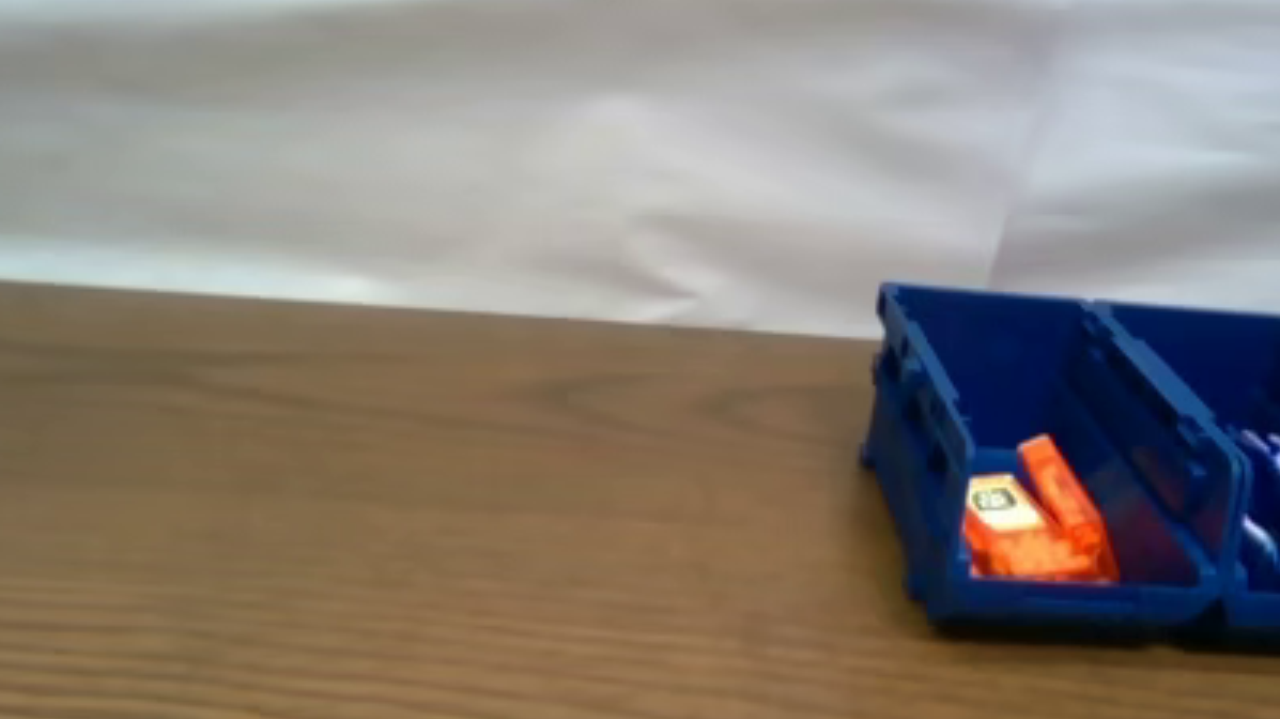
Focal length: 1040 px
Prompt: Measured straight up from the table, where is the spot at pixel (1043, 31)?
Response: 18.0 cm

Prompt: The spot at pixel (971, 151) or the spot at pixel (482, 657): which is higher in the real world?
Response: the spot at pixel (971, 151)

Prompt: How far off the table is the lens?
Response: 25.0 cm

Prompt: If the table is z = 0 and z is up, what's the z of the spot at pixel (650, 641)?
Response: 0.0 cm

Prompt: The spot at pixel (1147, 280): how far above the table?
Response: 5.2 cm

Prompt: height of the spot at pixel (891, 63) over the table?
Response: 15.8 cm

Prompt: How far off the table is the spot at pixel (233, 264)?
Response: 1.8 cm

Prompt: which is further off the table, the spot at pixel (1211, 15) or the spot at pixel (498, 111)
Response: the spot at pixel (1211, 15)

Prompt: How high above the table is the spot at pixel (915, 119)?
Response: 13.1 cm

